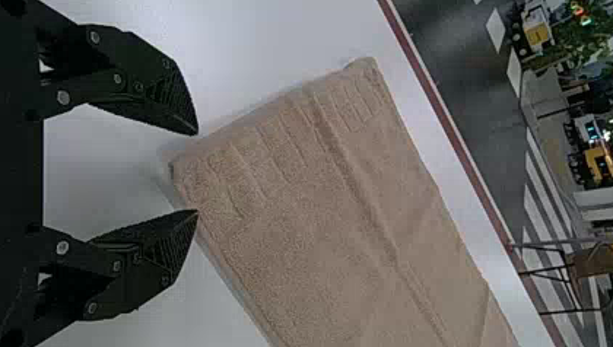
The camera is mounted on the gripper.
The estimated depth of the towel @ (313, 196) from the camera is 0.294 m.
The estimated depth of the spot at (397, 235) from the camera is 0.365 m.
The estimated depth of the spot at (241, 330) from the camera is 0.227 m.
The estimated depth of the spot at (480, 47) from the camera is 4.868 m.
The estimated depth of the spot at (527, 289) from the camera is 3.237 m.
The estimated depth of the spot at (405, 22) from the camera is 2.851 m.
